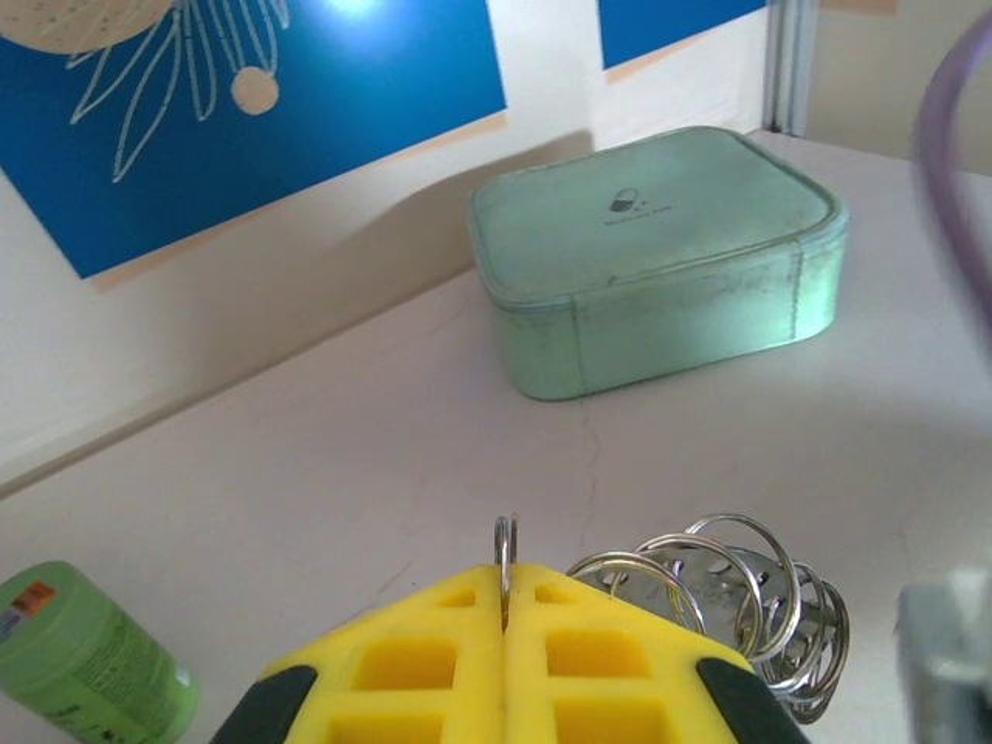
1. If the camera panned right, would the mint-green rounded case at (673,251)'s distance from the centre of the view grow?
no
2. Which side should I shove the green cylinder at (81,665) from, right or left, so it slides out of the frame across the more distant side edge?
left
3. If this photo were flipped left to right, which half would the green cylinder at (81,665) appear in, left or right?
right
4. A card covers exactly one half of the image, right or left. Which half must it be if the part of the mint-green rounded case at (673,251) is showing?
left
